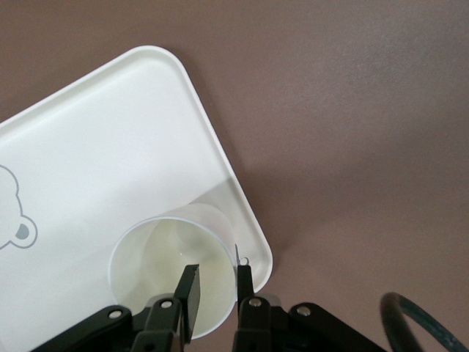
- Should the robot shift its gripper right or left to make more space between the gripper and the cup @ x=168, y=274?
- right
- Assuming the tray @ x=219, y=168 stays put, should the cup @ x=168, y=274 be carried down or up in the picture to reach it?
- up
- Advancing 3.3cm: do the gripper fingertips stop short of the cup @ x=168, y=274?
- yes
